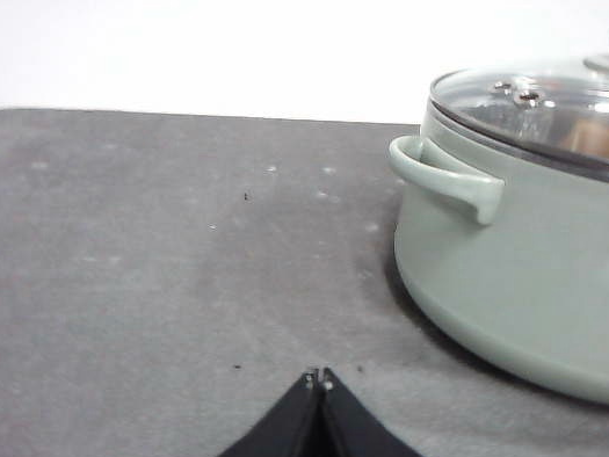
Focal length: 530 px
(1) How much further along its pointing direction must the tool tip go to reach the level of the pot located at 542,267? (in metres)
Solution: 0.130 metres
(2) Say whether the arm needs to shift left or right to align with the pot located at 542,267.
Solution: right
